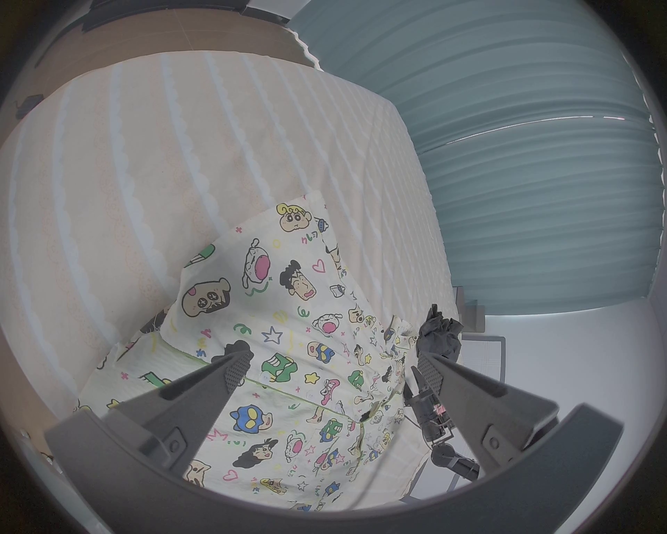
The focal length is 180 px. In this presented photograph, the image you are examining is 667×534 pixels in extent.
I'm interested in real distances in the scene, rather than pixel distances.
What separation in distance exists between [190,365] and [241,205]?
0.610 feet

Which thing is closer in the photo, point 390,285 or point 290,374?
point 290,374

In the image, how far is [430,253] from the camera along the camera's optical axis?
81.2 centimetres

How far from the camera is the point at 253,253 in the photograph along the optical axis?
0.200 metres

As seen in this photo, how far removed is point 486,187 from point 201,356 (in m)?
1.586

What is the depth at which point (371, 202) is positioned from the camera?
42.1cm

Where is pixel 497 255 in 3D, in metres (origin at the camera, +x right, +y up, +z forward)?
(1.361, 0.102, 1.169)

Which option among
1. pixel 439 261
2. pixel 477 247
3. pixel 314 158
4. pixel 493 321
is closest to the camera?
pixel 314 158

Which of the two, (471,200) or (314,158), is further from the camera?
(471,200)

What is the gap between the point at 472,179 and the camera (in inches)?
38.91

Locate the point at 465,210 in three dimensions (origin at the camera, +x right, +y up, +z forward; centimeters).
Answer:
(99.9, 43.0, 114.3)

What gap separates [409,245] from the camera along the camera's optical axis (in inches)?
23.06

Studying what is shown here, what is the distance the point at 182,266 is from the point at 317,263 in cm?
17.6

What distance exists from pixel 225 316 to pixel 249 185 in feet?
0.531

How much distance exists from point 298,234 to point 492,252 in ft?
5.426

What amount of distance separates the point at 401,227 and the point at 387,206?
0.314 ft

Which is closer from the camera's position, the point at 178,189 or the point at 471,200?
the point at 178,189

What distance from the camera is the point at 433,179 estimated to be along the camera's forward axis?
115.2 centimetres

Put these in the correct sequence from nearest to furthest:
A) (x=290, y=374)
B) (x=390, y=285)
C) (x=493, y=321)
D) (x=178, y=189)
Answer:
(x=178, y=189) < (x=290, y=374) < (x=390, y=285) < (x=493, y=321)

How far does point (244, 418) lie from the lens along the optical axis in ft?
0.526

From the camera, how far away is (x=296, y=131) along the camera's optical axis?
271 millimetres

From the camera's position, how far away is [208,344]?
150mm

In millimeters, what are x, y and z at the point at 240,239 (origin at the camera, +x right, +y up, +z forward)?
(-108, 34, 196)
